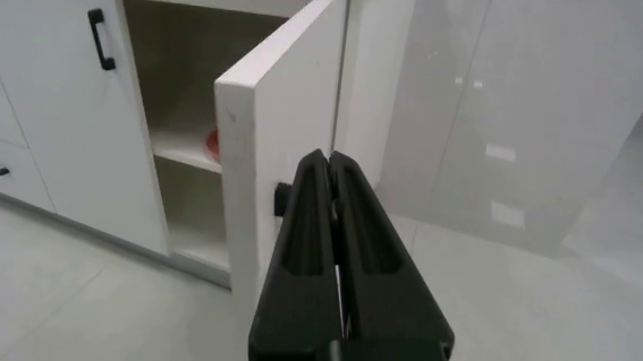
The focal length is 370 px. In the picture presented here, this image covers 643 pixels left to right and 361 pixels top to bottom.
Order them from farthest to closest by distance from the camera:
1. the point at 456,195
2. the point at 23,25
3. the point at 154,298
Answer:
the point at 456,195, the point at 154,298, the point at 23,25

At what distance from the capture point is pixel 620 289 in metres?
1.036

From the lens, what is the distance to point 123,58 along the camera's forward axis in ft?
2.103

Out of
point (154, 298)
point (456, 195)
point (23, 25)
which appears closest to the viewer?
point (23, 25)

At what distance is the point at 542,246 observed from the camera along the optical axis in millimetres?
1151

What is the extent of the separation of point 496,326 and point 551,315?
0.158 meters

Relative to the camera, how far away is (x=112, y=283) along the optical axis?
94.2cm

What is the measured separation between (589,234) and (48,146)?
62.91 inches

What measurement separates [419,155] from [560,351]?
62.4 cm

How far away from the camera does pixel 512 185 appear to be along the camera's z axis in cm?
116.0

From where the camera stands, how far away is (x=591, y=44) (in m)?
0.900

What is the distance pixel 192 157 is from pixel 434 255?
0.753m

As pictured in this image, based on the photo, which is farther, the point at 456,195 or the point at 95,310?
the point at 456,195

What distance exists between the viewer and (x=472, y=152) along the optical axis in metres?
1.143

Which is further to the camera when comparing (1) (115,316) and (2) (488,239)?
(2) (488,239)

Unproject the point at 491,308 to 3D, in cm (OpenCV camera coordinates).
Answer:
(43.3, 32.7, 96.4)

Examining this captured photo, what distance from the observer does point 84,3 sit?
60.7 cm

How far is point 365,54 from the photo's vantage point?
0.545 metres

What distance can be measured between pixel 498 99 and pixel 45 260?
1.340 m

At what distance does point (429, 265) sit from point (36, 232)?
3.864ft

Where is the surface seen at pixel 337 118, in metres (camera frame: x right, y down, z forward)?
(0.022, -0.090, 0.534)

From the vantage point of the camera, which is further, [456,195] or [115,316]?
[456,195]

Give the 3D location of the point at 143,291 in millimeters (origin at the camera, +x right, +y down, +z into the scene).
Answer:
(-459, 287, 928)
